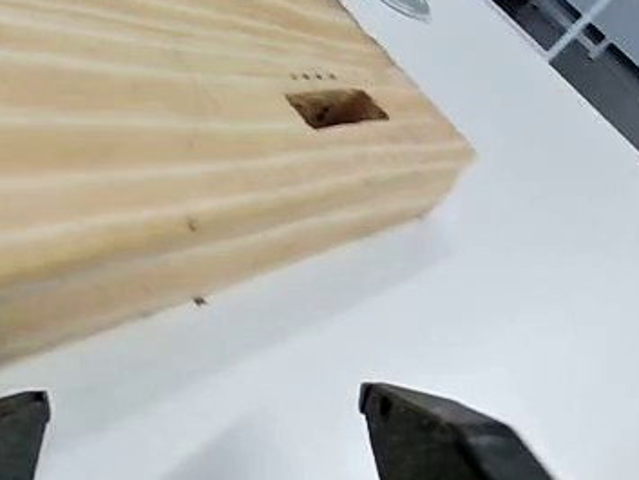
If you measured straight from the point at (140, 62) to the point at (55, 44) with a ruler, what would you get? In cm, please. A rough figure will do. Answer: 2 centimeters
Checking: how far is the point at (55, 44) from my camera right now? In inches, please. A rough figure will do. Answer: 5 inches
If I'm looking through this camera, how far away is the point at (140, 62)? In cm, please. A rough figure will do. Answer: 14 centimeters
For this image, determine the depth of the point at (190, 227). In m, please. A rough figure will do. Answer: 0.12 meters
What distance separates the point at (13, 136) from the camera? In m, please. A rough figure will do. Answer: 0.10 meters
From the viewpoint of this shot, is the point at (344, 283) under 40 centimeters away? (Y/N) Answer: Y
